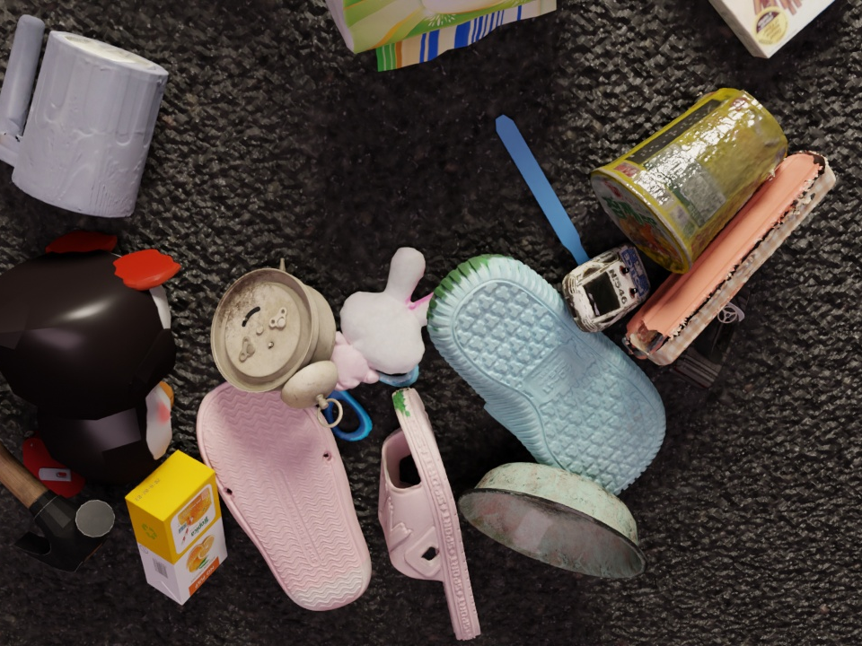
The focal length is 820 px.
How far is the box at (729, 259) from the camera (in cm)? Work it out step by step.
Endpoints: (822, 156), (637, 356)
Real size ≈ 20.0 cm
Size in pixels = √((822 - 637)² + (356 - 156)²) = 272 px
Distance from the camera = focal length × real size / size in pixels = 820 × 20.0 / 272 = 60.3 cm
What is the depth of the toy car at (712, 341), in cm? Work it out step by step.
Endpoints: (746, 297), (679, 375)
Real size ≈ 8.0 cm
Size in pixels = √((746 - 679)² + (375 - 297)²) = 103 px
Distance from the camera = focal length × real size / size in pixels = 820 × 8.0 / 103 = 63.7 cm
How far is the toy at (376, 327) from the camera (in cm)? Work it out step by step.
Endpoints: (402, 247), (382, 382)
Real size ≈ 10.8 cm
Size in pixels = √((402 - 382)² + (382 - 247)²) = 136 px
Distance from the camera = focal length × real size / size in pixels = 820 × 10.8 / 136 = 65.1 cm
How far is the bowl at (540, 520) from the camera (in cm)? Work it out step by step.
Endpoints: (460, 497), (645, 563)
Real size ≈ 16.1 cm
Size in pixels = √((645 - 460)² + (563 - 497)²) = 196 px
Distance from the camera = focal length × real size / size in pixels = 820 × 16.1 / 196 = 67.4 cm
